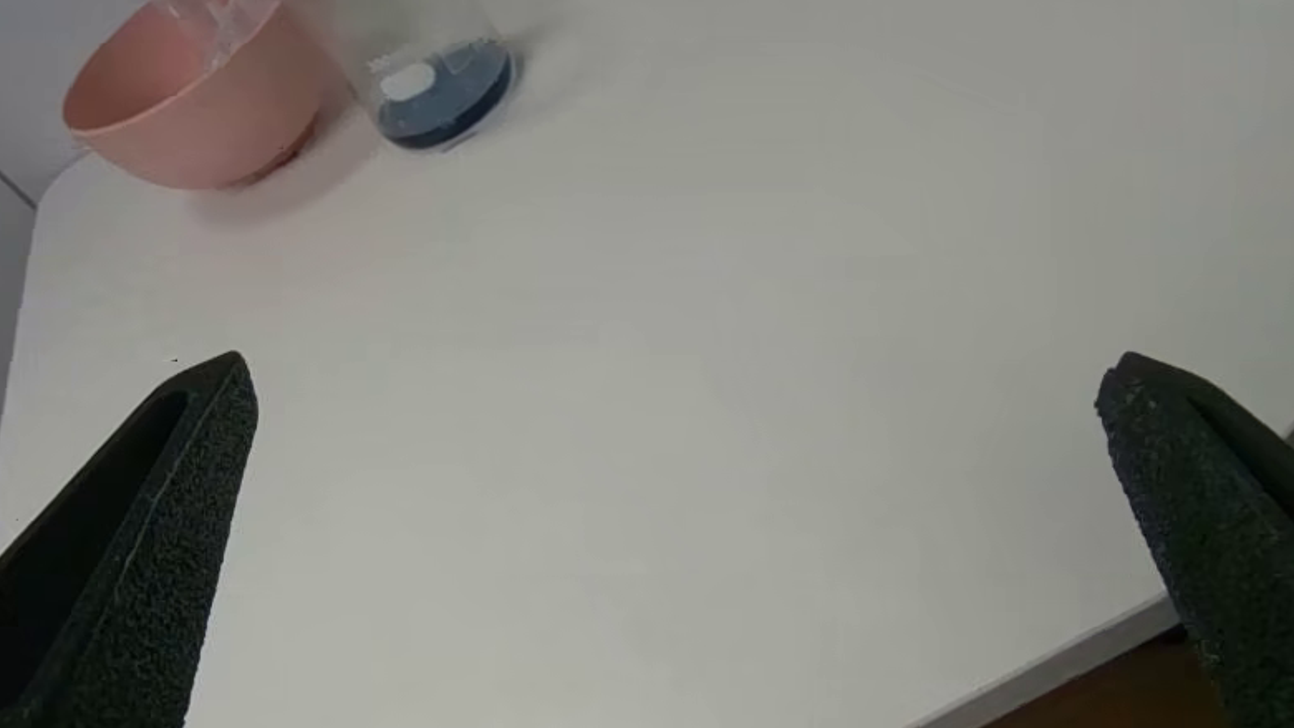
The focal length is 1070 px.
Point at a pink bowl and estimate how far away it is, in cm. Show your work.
Pixel: (199, 131)
Opposite edges: (67, 94), (320, 98)
Size in pixels = sqrt((320 - 67)^2 + (98 - 94)^2) = 253 px
Real size ≈ 13.5 cm
Distance = focal length * real size / size in pixels = 1070 * 13.5 / 253 = 57.1 cm
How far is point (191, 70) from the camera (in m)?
0.608
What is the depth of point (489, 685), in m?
0.330
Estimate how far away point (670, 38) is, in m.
0.488
